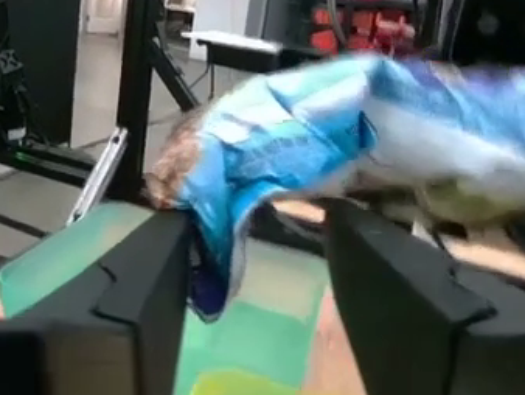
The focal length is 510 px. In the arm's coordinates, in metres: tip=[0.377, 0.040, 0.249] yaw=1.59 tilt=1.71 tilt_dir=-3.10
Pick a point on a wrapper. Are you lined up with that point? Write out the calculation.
Wrapper: pixel (448, 131)
Where the gripper would land if lowered vertically: (259, 217)
Offset right in the image ≈ 0.048 m
Offset up in the image ≈ 0.025 m
Image right, in the arm's axes = (cos(yaw), sin(yaw)) = (cos(1.59), sin(1.59)) = (-0.019, 1.000)
Image up, in the arm's axes = (-sin(yaw), cos(yaw)) = (-1.000, -0.019)
Move = offset right × image right + offset up × image up = 0.048 × (-0.019, 1.000) + 0.025 × (-1.000, -0.019) = (-0.026, 0.048) m
New position = tip + move = (0.377, 0.040) + (-0.026, 0.048) = (0.351, 0.088) m
Distance to move = √((-0.026)² + 0.048²) = 0.055 m
Lined up (within 0.02 m)? 0.055 ≥ 0.02, so no
